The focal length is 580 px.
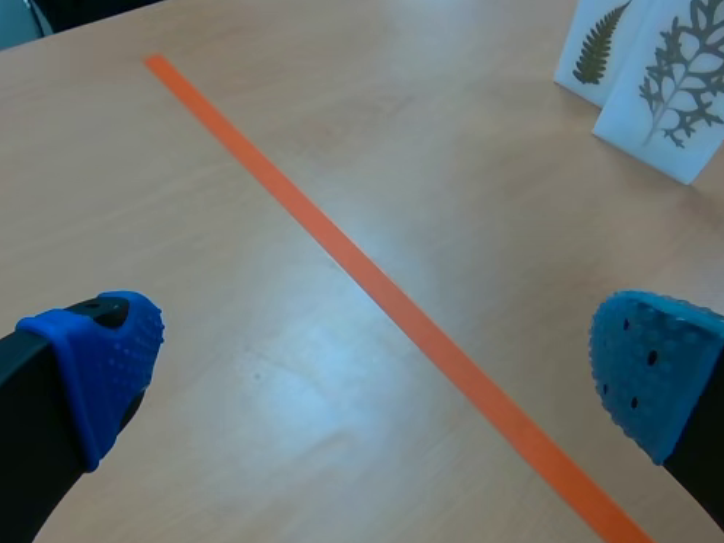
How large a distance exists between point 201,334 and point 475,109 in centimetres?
29.9

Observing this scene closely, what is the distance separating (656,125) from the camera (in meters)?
0.447

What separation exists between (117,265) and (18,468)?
1.071 feet

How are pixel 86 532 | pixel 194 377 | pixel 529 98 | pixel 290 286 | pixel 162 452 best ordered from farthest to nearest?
pixel 529 98 → pixel 290 286 → pixel 194 377 → pixel 162 452 → pixel 86 532

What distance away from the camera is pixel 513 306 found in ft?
1.221

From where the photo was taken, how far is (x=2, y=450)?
0.234 ft

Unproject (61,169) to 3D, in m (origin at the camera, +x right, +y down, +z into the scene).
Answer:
(-0.231, -0.079, 0.431)

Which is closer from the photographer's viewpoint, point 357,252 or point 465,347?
point 465,347

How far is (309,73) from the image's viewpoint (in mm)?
516

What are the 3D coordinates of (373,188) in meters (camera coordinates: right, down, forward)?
(0.008, -0.062, 0.432)

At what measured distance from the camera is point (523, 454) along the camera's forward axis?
312mm

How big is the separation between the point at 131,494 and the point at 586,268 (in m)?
0.314

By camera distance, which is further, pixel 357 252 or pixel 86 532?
pixel 357 252

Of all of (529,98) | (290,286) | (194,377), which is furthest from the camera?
(529,98)

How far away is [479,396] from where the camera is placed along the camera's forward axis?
0.332 m

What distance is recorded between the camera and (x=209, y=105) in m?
0.484

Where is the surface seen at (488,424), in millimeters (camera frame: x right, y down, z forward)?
(71, 86, 322)

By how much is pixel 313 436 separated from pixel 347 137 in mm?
251

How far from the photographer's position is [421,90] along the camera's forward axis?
19.95 inches

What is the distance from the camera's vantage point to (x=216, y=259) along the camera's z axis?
385 millimetres

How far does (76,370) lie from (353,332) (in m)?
0.274

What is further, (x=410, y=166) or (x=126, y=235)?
(x=410, y=166)

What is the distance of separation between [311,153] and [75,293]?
202 millimetres
